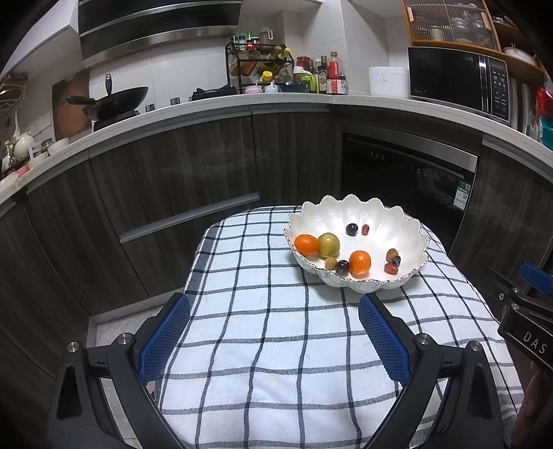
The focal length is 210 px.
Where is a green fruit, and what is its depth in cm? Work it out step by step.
Position in the image: (329, 244)
Opposite edges: (328, 256), (329, 232)
Size in pixels = √((329 − 328)² + (256 − 232)²) = 24 px
Real size ≈ 4.6 cm
Depth = focal length × real size ÷ size in pixels = 210 × 4.6 ÷ 24 = 40.2 cm
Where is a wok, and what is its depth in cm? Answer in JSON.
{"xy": [118, 103], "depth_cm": 54.5}
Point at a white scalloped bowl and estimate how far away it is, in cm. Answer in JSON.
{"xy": [390, 229], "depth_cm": 43.4}
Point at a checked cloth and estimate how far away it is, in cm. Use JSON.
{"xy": [275, 362], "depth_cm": 24.5}
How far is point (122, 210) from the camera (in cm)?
61.2
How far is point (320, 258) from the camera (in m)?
0.408
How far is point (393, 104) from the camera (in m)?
0.521
